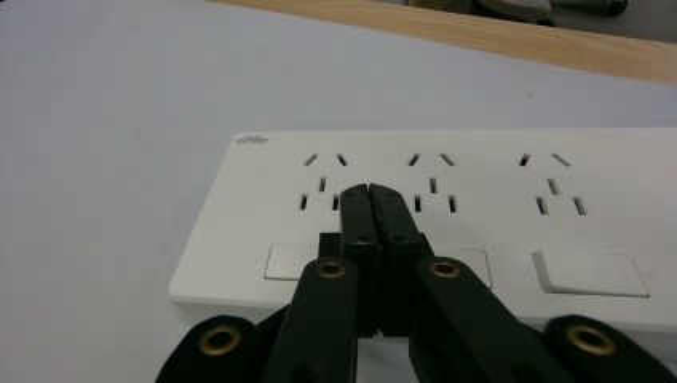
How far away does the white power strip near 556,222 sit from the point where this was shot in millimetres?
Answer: 119 millimeters
